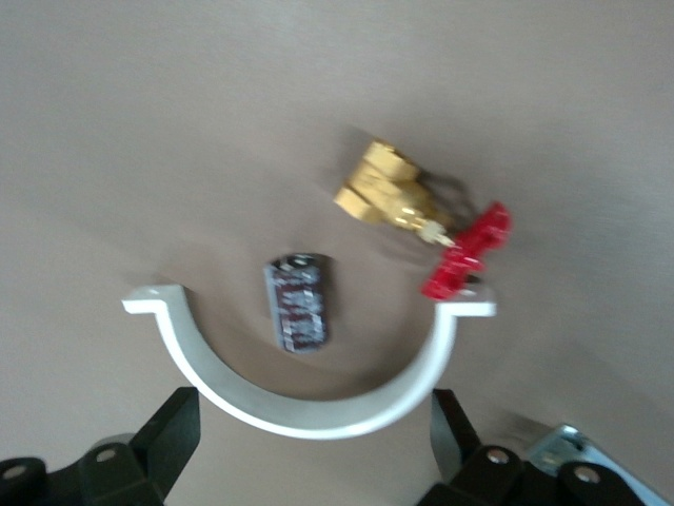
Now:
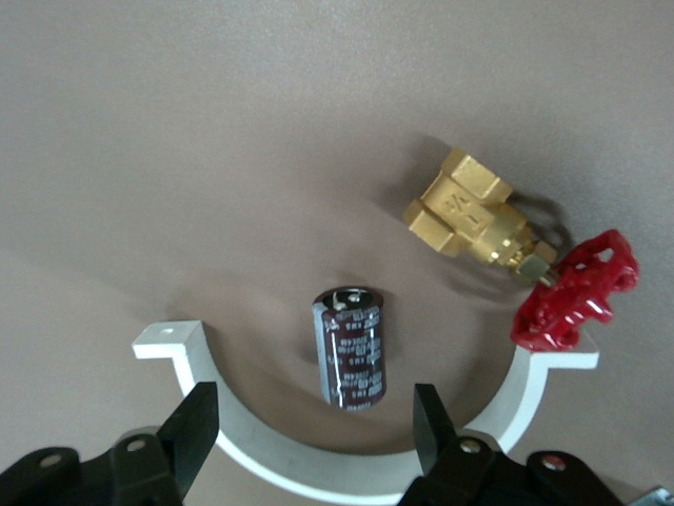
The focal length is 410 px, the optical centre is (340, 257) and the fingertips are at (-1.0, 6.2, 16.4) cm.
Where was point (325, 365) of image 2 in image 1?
[275, 315]
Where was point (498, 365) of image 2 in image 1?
[423, 318]
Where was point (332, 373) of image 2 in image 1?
[280, 322]
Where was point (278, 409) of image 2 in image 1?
[246, 360]
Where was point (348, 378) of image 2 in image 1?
[293, 326]
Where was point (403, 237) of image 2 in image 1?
[340, 211]
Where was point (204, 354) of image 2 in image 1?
[184, 312]
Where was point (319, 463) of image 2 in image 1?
[281, 405]
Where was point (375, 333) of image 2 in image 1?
[316, 289]
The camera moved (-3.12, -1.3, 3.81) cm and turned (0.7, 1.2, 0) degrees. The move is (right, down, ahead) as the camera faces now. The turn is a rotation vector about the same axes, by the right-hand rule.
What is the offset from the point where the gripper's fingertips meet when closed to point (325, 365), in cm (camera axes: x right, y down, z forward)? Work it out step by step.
In image 1: (275, 315)
Lens distortion: small
Without the rotation = (275, 315) rotated by (-0.7, -1.2, 0) degrees = (266, 320)
Shift in x = 266 − 325 = -59 px
Pixels from centre = 266 − 340 = -74 px
Depth = (focal length × move right − pixels from centre × move ahead) / shift = (410 × (-3.12) − (-74) × 3.81) / (-59) = (-1279.2 − (-281.94)) / (-59) = -997.26 / (-59) = 16.9 cm
Right of the camera = (x − centre x) × depth / focal length = (325 − 340) × 16.9 / 410 = -0.6 cm
Down from the camera = (y − centre y) × depth / focal length = (365 − 257) × 16.9 / 410 = 4.5 cm
Offset = (right, down, depth) − fingertips = (-0.6, 4.5, 16.9) − (-1.0, 6.2, 16.4) = (0.4, -1.7, 0.5) cm
Between the fingers? maybe
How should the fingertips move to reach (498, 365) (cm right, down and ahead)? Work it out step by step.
In image 1: (423, 318)
Lens distortion: small
Without the rotation = (423, 318) rotated by (-0.7, -1.2, 0) degrees = (414, 323)
Shift in x = 414 − 498 = -84 px
Pixels from centre = 414 − 340 = 74 px
Depth = (focal length × move right − pixels from centre × move ahead) / shift = (410 × (-3.12) − 74 × 3.81) / (-84) = (-1279.2 − 281.94) / (-84) = -1561.14 / (-84) = 18.6 cm
Right of the camera = (x − centre x) × depth / focal length = (498 − 340) × 18.6 / 410 = 7.2 cm
Down from the camera = (y − centre y) × depth / focal length = (365 − 257) × 18.6 / 410 = 4.9 cm
Offset = (right, down, depth) − fingertips = (7.2, 4.9, 18.6) − (-1.0, 6.2, 16.4) = (8.2, -1.3, 2.2) cm
Between the fingers? no
